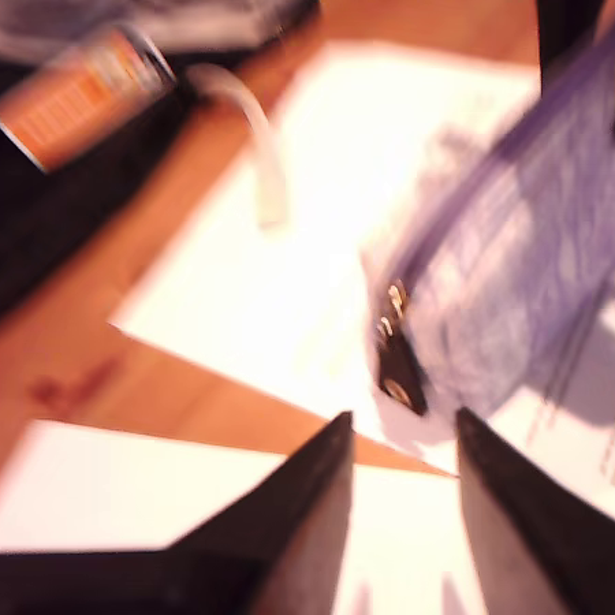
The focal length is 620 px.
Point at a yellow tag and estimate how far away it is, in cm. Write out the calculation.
Location: (104, 81)
Opposite edges: (15, 144), (151, 45)
Apparent size = sqrt((151 - 15)^2 + (144 - 45)^2) = 168 px
Physical size ≈ 10.0 cm
Depth = focal length * physical size / apparent size = 620 * 10.0 / 168 = 36.9 cm
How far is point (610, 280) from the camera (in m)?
0.25
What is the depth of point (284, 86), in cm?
36.4
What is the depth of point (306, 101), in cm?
35.2
